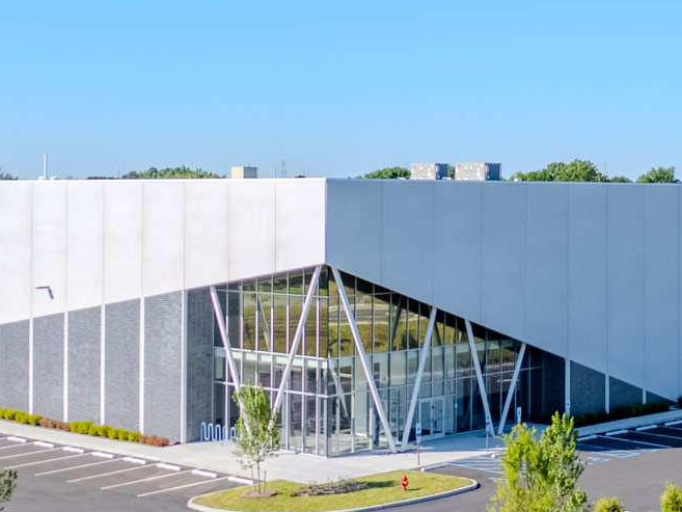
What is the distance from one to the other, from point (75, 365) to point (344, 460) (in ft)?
41.2

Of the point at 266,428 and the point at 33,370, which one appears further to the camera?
the point at 33,370

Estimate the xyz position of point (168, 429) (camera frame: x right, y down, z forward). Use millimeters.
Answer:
(-5540, 5663, 44000)

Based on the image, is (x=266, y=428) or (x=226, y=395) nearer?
(x=266, y=428)

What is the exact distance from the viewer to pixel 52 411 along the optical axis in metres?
48.5

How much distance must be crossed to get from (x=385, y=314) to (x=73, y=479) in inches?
409

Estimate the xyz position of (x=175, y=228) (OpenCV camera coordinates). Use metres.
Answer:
(-5.36, -0.88, 44.54)

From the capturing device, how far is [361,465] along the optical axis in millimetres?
38743

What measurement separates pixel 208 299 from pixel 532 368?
11121 mm

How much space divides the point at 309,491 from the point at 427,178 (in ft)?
60.9

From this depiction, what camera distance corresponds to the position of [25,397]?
49.8 metres

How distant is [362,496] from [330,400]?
6959 millimetres

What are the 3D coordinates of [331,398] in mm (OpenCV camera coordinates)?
(-255, 4372, 40781)

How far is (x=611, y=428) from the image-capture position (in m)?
43.5

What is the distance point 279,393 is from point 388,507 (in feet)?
31.5

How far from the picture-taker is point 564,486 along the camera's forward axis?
25457mm

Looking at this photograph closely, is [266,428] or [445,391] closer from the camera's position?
[266,428]

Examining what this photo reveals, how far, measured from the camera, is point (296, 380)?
137 feet

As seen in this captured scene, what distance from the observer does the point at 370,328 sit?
41.0 m

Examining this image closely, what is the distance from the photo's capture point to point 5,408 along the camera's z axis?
50386mm

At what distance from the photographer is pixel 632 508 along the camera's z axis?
31557 mm
